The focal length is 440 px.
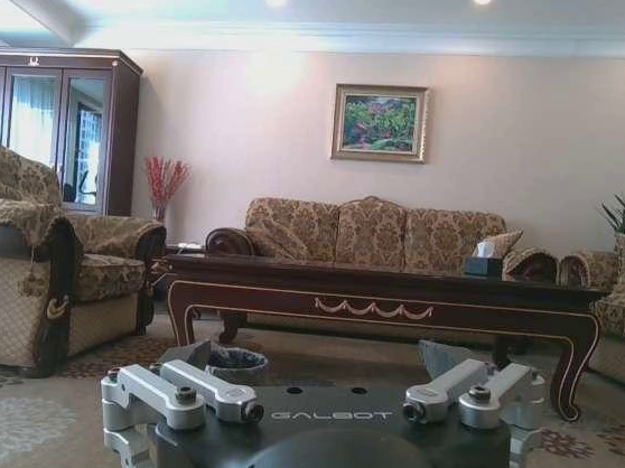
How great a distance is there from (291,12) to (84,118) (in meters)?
1.94

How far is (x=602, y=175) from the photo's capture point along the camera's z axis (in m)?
3.62

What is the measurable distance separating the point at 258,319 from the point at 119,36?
300.9 centimetres

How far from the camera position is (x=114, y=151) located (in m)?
3.59

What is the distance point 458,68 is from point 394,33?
2.036 ft

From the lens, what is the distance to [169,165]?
3.85 meters

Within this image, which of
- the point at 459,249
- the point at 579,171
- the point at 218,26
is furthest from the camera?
the point at 218,26

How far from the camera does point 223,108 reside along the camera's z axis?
12.787 ft

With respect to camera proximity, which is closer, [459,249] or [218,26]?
[459,249]

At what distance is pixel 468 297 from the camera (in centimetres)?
167.2

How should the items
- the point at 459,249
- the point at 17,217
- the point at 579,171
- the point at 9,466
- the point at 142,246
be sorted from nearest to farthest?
the point at 9,466, the point at 17,217, the point at 142,246, the point at 459,249, the point at 579,171

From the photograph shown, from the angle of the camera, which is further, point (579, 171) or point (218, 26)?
point (218, 26)

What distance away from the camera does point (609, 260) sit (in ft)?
7.97

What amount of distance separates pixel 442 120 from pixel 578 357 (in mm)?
2544

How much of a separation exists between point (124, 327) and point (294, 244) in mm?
1238

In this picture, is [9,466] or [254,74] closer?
[9,466]

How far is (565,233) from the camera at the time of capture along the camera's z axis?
362.4cm

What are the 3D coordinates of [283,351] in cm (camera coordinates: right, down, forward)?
(-15.8, 64.3, 238.4)

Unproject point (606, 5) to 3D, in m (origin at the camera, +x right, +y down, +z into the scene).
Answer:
(2.170, -1.692, 3.369)

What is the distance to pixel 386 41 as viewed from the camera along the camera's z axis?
12.507 ft

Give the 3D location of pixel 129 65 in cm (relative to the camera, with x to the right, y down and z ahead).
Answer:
(-156.3, -143.9, 370.9)

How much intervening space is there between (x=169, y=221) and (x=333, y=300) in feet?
8.36

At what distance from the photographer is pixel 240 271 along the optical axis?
173.2 cm
